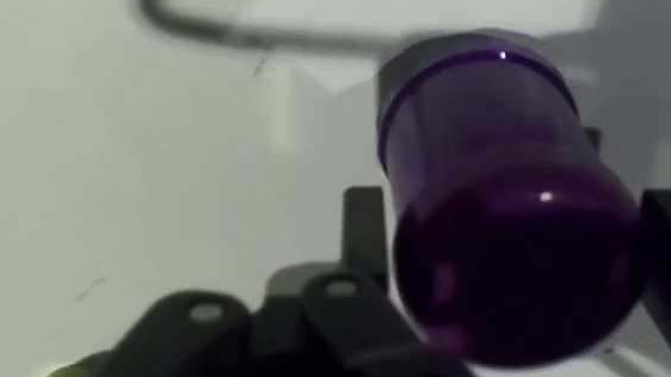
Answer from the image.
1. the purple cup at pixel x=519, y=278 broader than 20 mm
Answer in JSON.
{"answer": true}
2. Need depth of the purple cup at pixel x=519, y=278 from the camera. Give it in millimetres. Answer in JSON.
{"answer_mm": 149}
